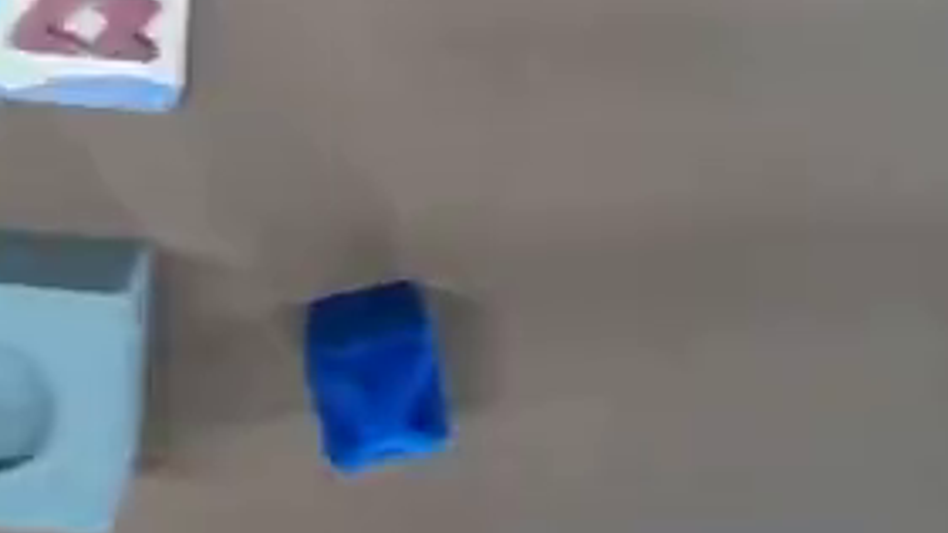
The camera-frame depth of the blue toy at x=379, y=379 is 47 cm.
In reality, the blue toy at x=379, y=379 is 5 cm wide.
